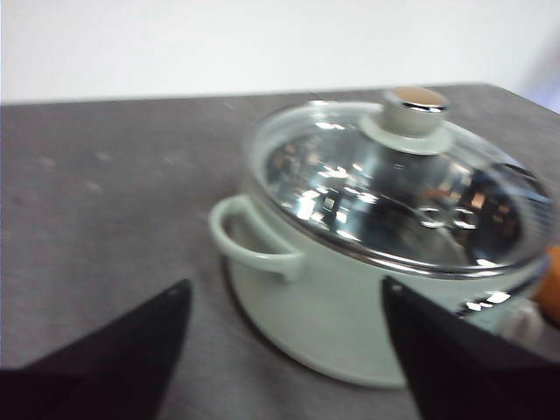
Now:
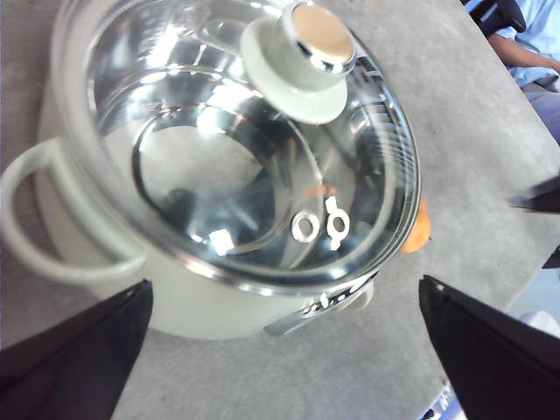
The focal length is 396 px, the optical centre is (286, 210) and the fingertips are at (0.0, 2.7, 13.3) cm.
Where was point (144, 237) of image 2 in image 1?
[304, 230]
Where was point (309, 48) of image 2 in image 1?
[409, 103]
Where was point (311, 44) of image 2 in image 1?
[411, 101]
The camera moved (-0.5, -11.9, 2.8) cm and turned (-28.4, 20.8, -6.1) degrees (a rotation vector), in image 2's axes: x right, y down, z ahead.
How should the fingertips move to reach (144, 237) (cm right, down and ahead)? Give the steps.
Match in image 1: (304, 230)
Lens distortion: small
With the camera's turn undone = (304, 230) rotated by (28.4, -20.8, 6.1) degrees = (156, 7)
Parallax in y = 7 − 237 = -230 px
Pixels from centre = 7 − 210 = -203 px
Depth = (focal length × move down − pixels from centre × move ahead) / parallax = (396 × (-11.9) − (-203) × 2.8) / (-230) = (-4712.4 − (-568.4)) / (-230) = -4144 / (-230) = 18.0 cm
Right of the camera = (x − centre x) × depth / focal length = (144 − 286) × 18.0 / 396 = -6.5 cm
Down from the camera = (y − centre y) × depth / focal length = (237 − 210) × 18.0 / 396 = 1.2 cm
Offset = (right, down, depth) − fingertips = (-6.5, 1.2, 18.0) − (0.0, 2.7, 13.3) = (-6.5, -1.5, 4.7) cm
If I closed now, would that point be between the fingertips? no
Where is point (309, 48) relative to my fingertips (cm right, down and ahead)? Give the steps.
Match in image 1: (409, 103)
Lens distortion: small
With the camera's turn undone = (409, 103) rotated by (28.4, -20.8, 6.1) degrees = (298, -140)
Parallax in y = -140 − 48 = -188 px
Pixels from centre = -140 − 210 = -350 px
Depth = (focal length × move down − pixels from centre × move ahead) / parallax = (396 × (-11.9) − (-350) × 2.8) / (-188) = (-4712.4 − (-980)) / (-188) = -3732.4 / (-188) = 19.9 cm
Right of the camera = (x − centre x) × depth / focal length = (309 − 286) × 19.9 / 396 = 1.2 cm
Down from the camera = (y − centre y) × depth / focal length = (48 − 210) × 19.9 / 396 = -8.1 cm
Offset = (right, down, depth) − fingertips = (1.2, -8.1, 19.9) − (0.0, 2.7, 13.3) = (1.2, -10.8, 6.6) cm
If I closed now, would that point be between the fingertips? no
